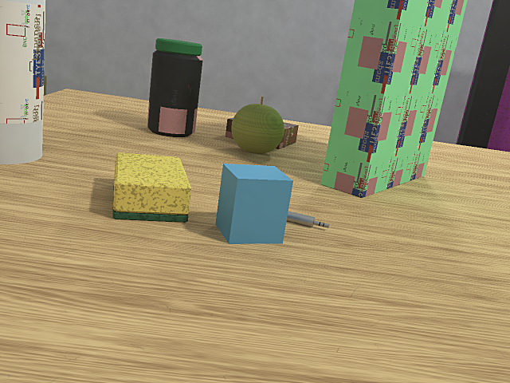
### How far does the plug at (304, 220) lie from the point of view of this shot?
About 45.6 cm

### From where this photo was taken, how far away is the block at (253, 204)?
About 39.5 cm

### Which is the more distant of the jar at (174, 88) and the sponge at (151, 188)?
The jar

